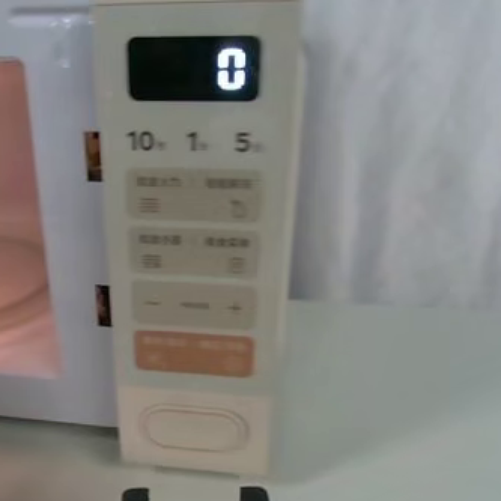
How far from the camera would you say the orange key is? [inches] Round it. Answer in a sentence. Answer: That's 11 inches.
Please tell me the depth of the control panel as seen from the camera. [inches] Round it. Answer in a sentence. Answer: It's 12 inches away.
How long would a straight line from the orange key at (193, 354) to the display at (215, 69) be? [inches] Round it. Tell me briefly. Answer: Around 5 inches, point to point.
Guess the length of the orange key. [inches] Round it. Tell me briefly. Answer: Maybe 2 inches.
